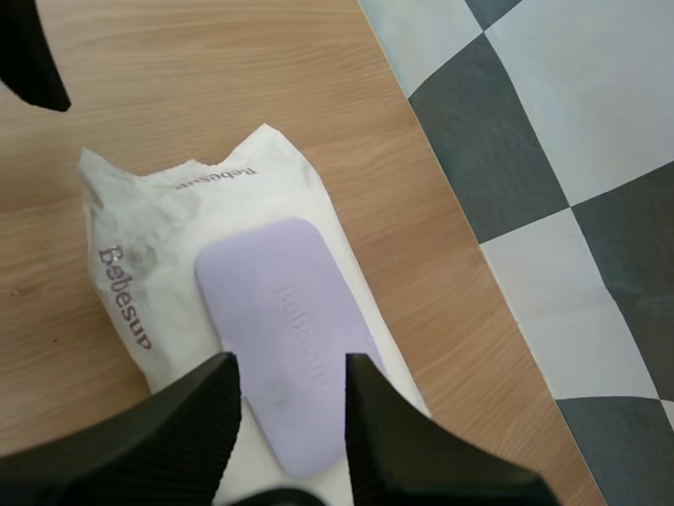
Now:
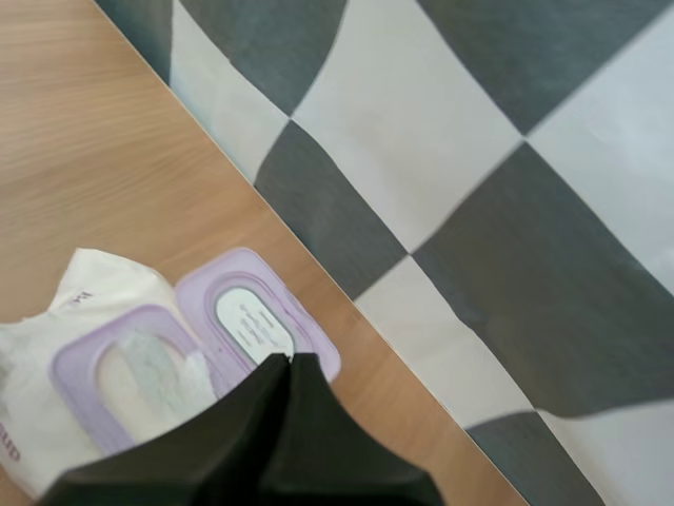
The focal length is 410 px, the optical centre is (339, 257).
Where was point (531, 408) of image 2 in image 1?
[654, 397]
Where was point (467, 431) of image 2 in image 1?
[557, 402]
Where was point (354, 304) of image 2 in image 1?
[479, 245]
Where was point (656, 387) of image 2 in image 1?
out of view
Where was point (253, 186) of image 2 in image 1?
[408, 99]
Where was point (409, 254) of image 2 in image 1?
[569, 206]
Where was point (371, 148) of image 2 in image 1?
[574, 80]
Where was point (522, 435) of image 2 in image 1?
[625, 422]
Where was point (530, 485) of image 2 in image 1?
[610, 473]
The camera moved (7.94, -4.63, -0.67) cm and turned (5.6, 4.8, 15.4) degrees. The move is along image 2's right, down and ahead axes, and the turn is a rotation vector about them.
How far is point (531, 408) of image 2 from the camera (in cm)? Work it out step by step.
Match in image 1: (654, 397)
Lens distortion: small
Corrected for the turn = (654, 397) rotated by (-5.6, -4.8, -15.4) degrees = (640, 350)
Disparity in x = 640 - 531 = 109 px
Pixels from centre = 640 - 339 = 301 px
Depth = (focal length · move right - pixels from centre · move ahead) / disparity = (410 · 7.94 - 301 · (-0.67)) / 109 = (3255.4 - (-201.67)) / 109 = 3457.07 / 109 = 31.7 cm
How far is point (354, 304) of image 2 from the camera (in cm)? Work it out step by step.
Match in image 1: (479, 245)
Lens distortion: small
Corrected for the turn = (479, 245) rotated by (-5.6, -4.8, -15.4) degrees = (439, 253)
Disparity in x = 439 - 354 = 85 px
Pixels from centre = 439 - 339 = 100 px
Depth = (focal length · move right - pixels from centre · move ahead) / disparity = (410 · 7.94 - 100 · (-0.67)) / 85 = (3255.4 - (-67)) / 85 = 3322.4 / 85 = 39.1 cm
